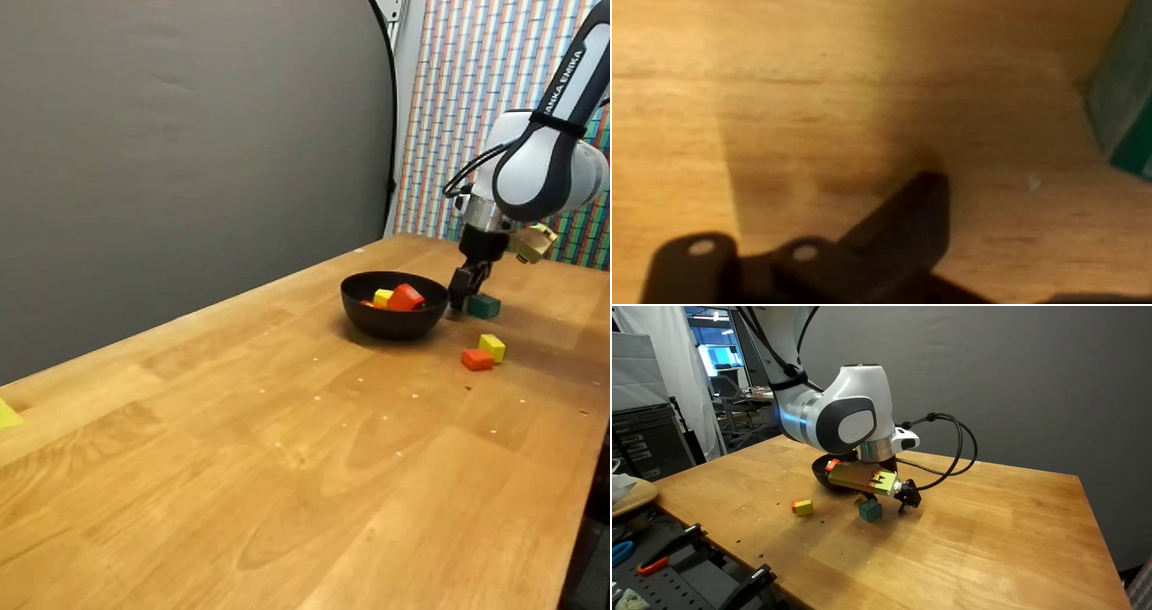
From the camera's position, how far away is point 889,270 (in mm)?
95

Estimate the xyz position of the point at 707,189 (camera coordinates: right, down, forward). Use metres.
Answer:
(-0.042, 0.009, 0.150)

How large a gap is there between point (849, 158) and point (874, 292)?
0.150ft

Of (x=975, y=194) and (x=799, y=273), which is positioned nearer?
(x=799, y=273)

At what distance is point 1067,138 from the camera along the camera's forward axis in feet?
0.42

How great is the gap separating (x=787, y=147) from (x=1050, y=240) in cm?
7.0

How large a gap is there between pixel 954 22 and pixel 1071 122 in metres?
0.04

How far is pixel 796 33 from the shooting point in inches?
4.92

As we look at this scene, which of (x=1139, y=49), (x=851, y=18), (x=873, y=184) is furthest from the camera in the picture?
(x=873, y=184)

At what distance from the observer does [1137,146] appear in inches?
3.79

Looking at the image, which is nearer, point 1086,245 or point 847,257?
point 847,257

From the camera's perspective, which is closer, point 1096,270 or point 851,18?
point 851,18

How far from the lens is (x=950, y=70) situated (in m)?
0.12

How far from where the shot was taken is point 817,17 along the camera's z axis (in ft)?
0.40

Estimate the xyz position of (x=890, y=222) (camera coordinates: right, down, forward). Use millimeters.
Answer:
(2, 15, 122)

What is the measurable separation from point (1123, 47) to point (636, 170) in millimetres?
117

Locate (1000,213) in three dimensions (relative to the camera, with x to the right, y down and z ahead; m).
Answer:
(0.030, 0.016, 0.143)

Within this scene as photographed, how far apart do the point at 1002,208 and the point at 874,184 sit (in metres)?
0.03

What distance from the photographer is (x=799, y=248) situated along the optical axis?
11.9 cm

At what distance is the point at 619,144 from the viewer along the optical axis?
146 millimetres

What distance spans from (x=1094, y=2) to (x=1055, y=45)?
0.01 meters

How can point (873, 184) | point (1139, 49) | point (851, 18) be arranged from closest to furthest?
1. point (1139, 49)
2. point (851, 18)
3. point (873, 184)

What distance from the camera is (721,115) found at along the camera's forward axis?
0.14m
